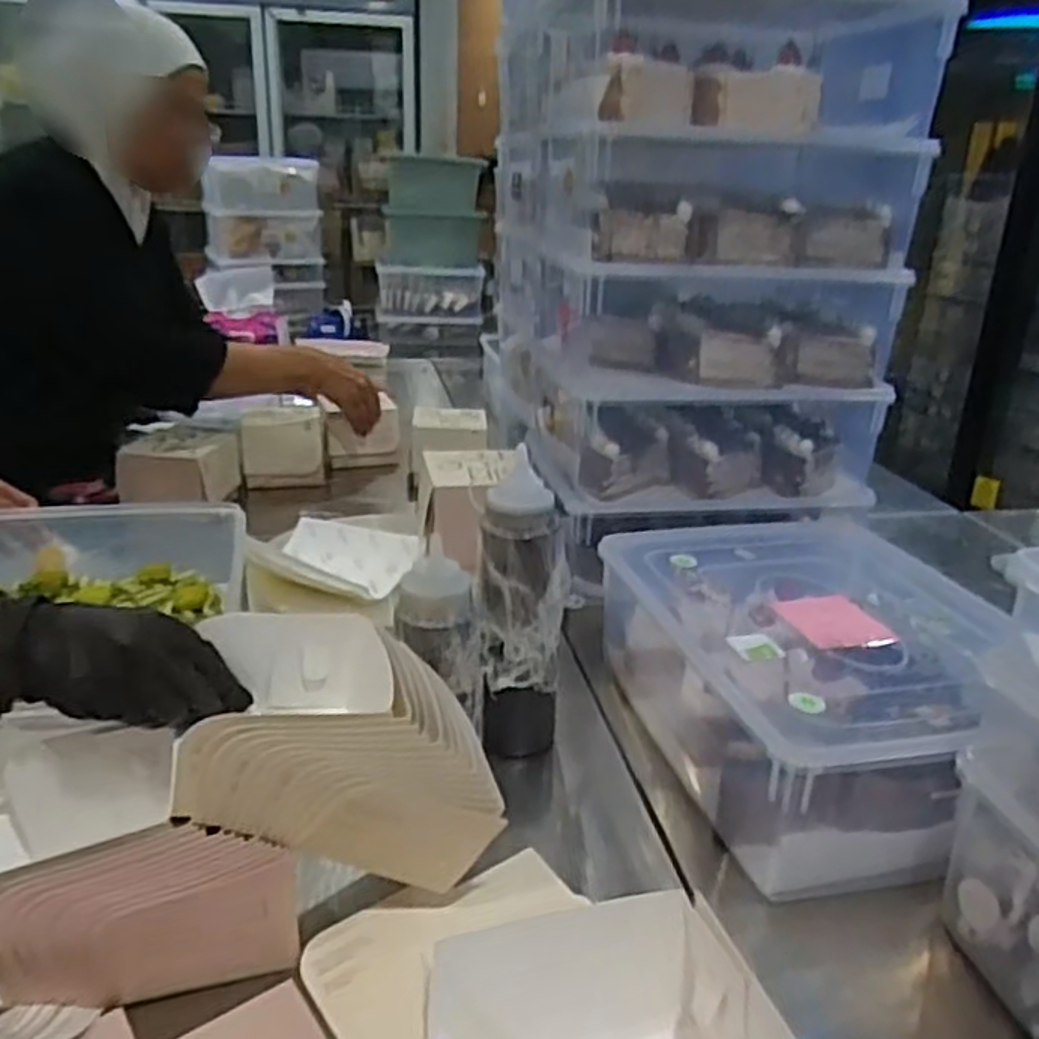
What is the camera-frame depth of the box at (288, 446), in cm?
132.9
